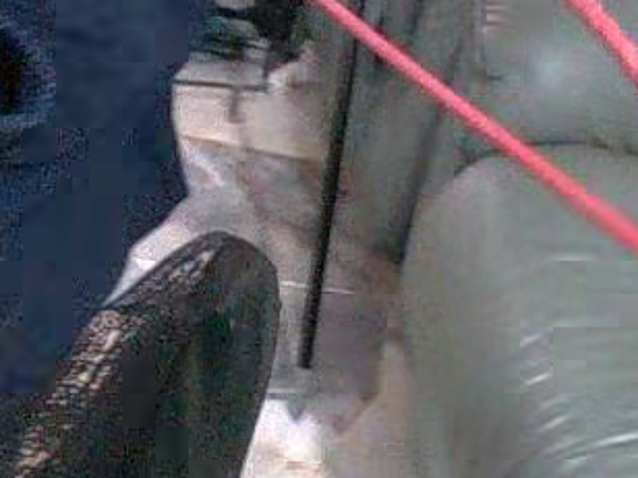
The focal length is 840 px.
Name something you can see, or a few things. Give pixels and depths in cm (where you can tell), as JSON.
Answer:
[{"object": "empty red hanger", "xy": [475, 44]}, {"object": "grey sofa", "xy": [620, 414], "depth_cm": 55.6}]

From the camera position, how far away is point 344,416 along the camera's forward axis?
1031mm

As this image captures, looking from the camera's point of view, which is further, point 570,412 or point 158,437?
point 570,412

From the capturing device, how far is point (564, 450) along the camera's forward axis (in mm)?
549

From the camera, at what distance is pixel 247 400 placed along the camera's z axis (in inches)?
3.77

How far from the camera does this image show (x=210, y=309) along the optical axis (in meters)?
0.083

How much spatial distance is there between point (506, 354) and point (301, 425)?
17.76 inches

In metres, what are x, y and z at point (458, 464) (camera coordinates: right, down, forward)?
(0.103, 0.166, 0.609)

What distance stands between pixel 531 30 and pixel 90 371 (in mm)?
693

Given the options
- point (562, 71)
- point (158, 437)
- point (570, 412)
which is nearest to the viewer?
point (158, 437)

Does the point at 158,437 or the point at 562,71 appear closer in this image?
the point at 158,437

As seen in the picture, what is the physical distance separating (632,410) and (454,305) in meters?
0.159

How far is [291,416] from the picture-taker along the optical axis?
1.016m

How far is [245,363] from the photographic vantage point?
0.309 ft

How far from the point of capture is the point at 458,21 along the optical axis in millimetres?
825

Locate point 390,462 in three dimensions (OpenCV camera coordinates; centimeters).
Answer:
(8.6, 26.3, 99.0)

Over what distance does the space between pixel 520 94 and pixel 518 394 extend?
0.870 ft

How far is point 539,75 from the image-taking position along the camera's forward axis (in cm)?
69.7
